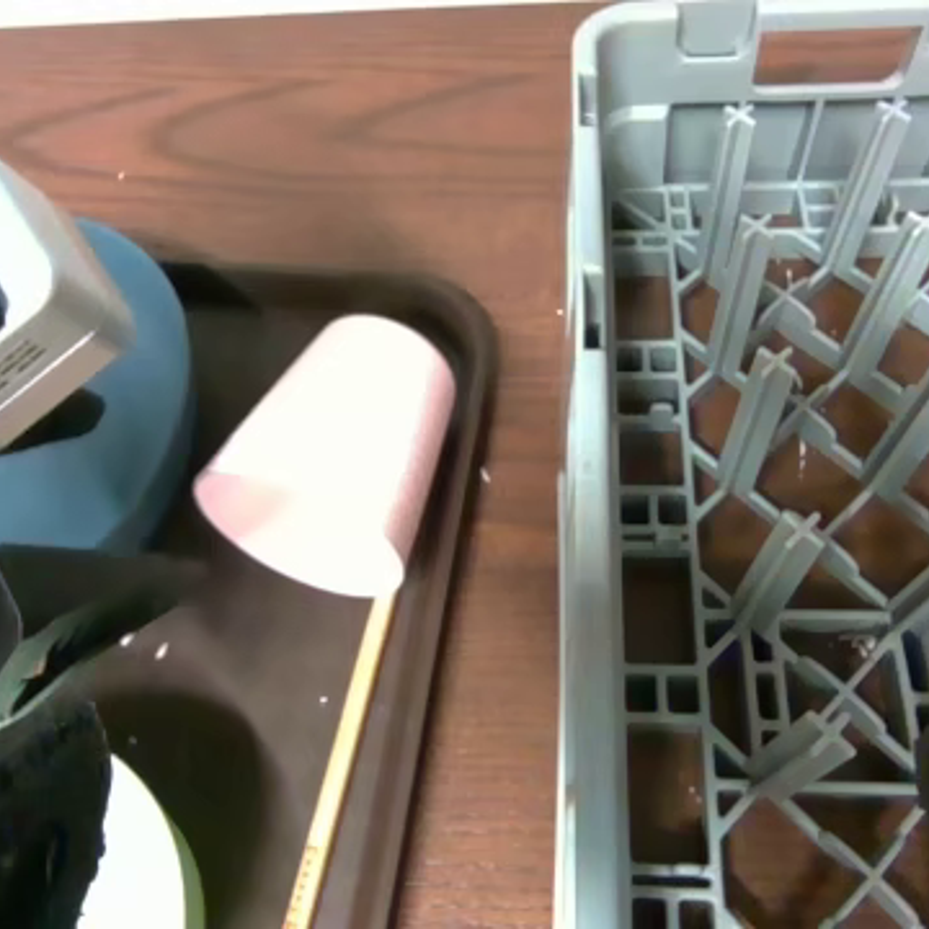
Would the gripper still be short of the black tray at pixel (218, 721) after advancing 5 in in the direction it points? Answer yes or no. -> Yes.
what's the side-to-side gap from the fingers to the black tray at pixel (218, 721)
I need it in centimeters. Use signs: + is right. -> -10
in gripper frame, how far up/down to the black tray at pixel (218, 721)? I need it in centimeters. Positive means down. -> 14
